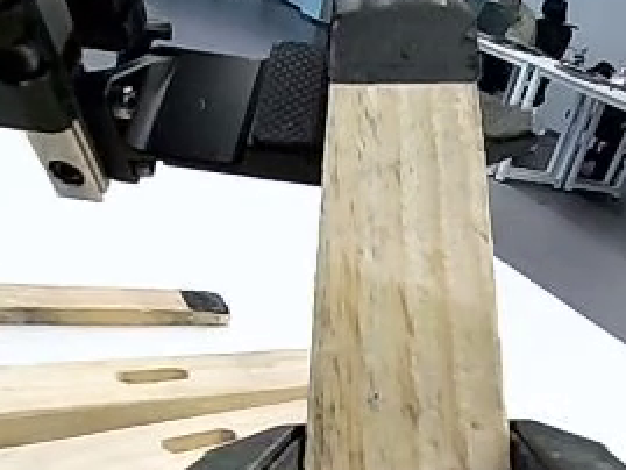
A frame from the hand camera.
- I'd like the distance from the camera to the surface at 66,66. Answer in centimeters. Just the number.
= 12.4
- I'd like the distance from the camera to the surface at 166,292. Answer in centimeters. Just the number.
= 42.1
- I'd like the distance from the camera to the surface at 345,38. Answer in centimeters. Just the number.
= 14.8
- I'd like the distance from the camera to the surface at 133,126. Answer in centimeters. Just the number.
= 16.0
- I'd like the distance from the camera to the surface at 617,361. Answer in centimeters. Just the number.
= 50.3
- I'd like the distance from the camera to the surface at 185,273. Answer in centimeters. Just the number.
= 48.7
